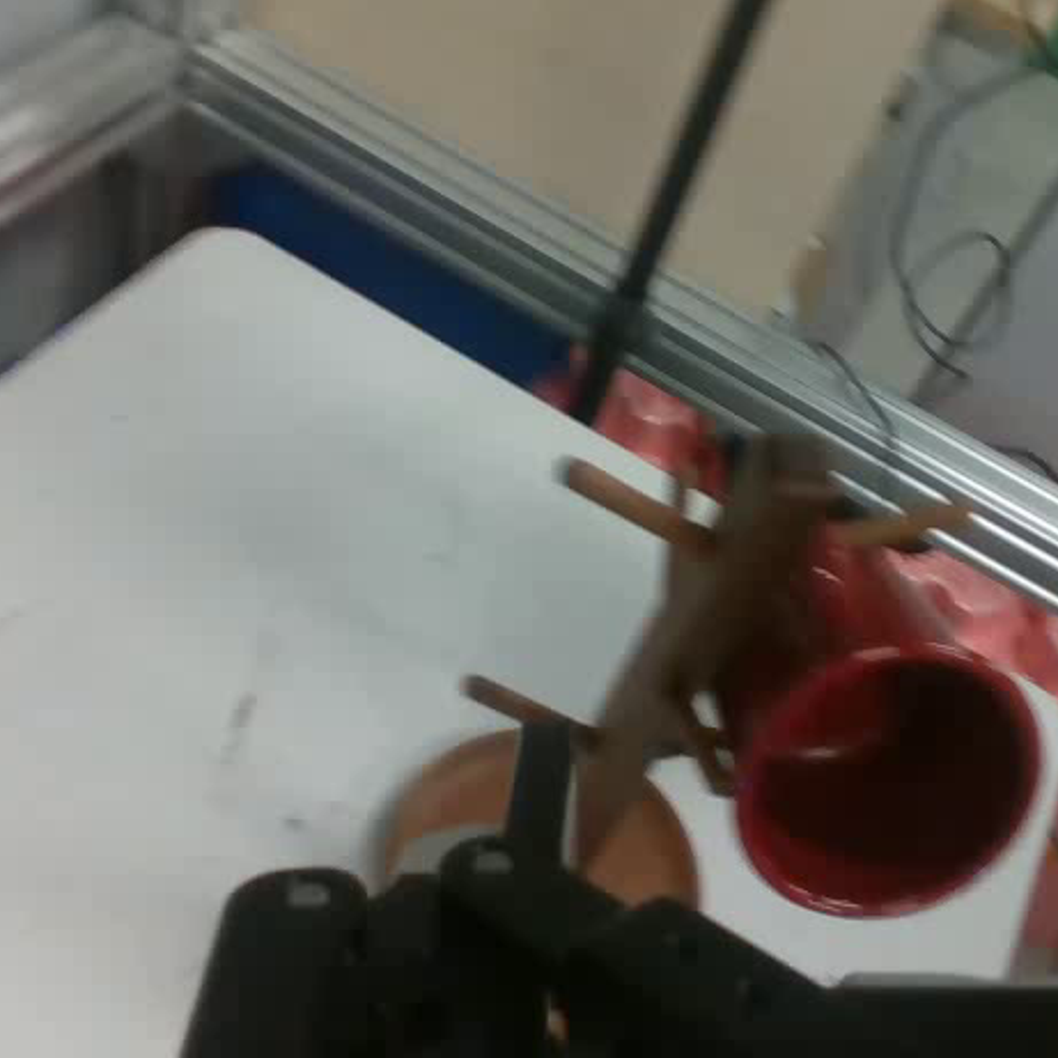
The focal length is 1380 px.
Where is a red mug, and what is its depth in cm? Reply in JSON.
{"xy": [884, 747], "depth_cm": 49.9}
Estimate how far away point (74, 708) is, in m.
0.620
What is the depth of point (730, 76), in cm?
72.5
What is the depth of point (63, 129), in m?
0.861
